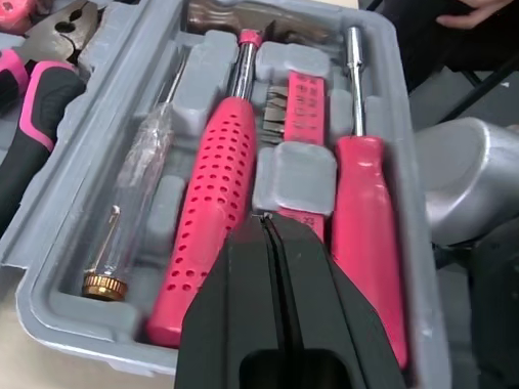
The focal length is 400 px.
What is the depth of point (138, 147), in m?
0.151
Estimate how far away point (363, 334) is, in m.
0.059
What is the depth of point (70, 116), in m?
0.153
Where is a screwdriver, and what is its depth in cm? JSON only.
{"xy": [363, 215], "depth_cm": 13.4}
